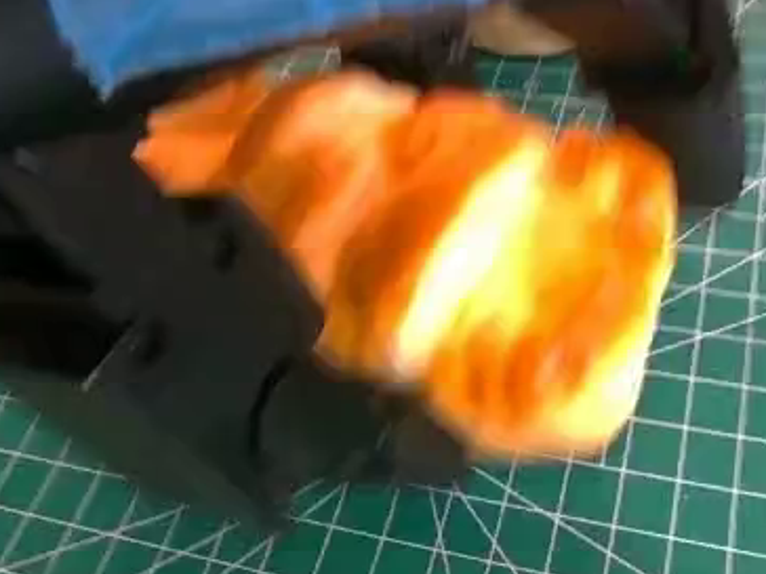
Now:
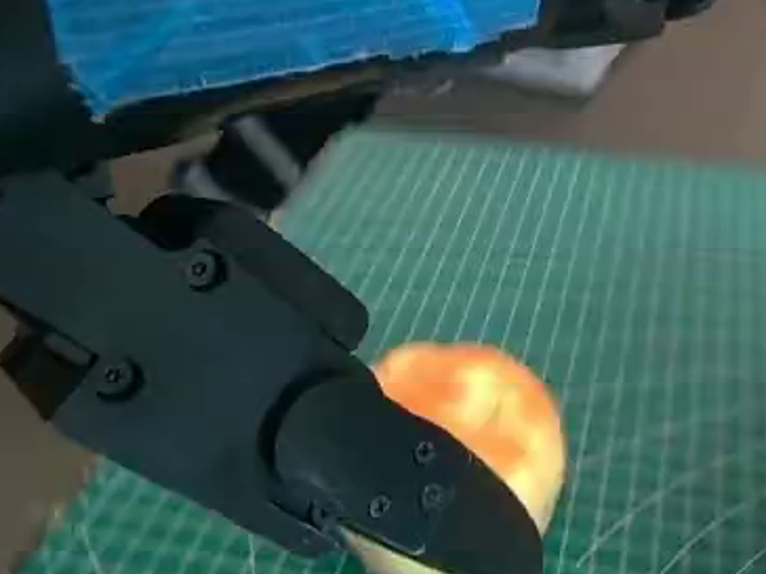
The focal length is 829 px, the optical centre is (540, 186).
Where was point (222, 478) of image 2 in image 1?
on the gripper
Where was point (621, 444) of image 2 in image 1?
out of view
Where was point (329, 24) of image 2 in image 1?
moved
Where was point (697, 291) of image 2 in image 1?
out of view
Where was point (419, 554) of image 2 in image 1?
on the gripper
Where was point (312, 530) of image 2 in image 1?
on the gripper
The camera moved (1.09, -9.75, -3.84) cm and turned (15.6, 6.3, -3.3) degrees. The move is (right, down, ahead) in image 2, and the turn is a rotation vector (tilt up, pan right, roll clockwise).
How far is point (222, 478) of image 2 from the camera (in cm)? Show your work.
Same point in image 1: it moves with the camera, so can't triangulate
Depth by eye ≈ 8.1 cm
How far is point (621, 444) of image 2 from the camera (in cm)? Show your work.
Same point in image 1: out of view, so can't triangulate
Depth by eye ≈ 29.2 cm
